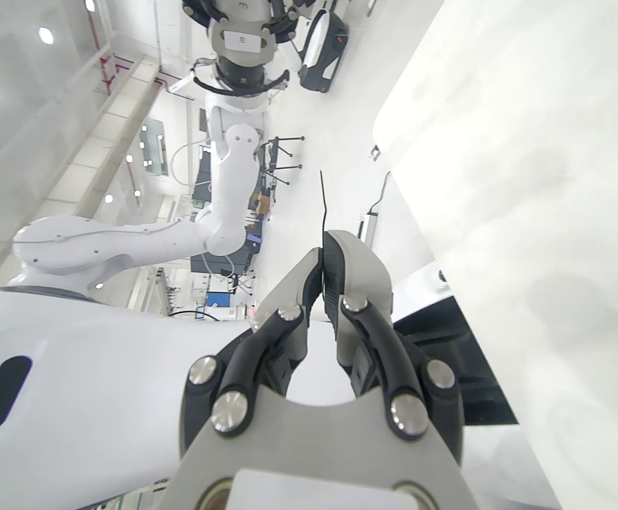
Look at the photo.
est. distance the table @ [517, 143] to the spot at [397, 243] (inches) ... 46.3
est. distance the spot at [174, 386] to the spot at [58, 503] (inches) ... 5.8
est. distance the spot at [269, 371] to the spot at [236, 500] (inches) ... 1.2
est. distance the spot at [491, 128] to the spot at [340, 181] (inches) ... 78.9
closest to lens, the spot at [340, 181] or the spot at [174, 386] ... spot at [174, 386]
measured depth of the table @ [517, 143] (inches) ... 11.1
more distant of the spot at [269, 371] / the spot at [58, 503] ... spot at [58, 503]
